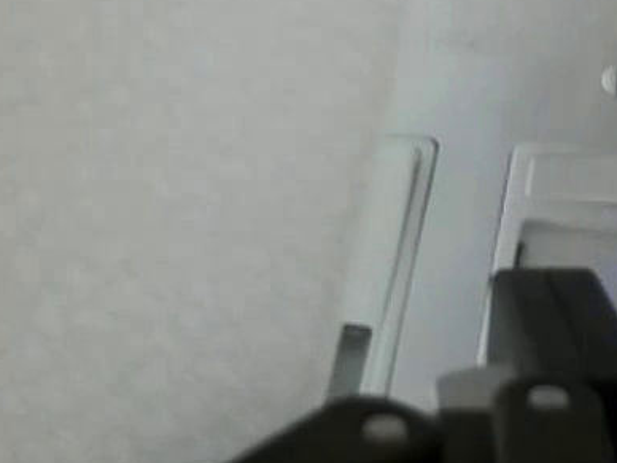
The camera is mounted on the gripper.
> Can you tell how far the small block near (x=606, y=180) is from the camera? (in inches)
Estimated at 7.6 inches.
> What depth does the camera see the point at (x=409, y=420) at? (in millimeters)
About 121 millimeters from the camera.
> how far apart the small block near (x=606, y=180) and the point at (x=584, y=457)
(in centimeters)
Somewhere around 8.7 centimeters.
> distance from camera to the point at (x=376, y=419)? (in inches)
The camera is 4.7 inches from the point at (x=376, y=419).
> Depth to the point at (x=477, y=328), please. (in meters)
That's 0.191 meters.
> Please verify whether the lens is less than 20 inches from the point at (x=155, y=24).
Yep.
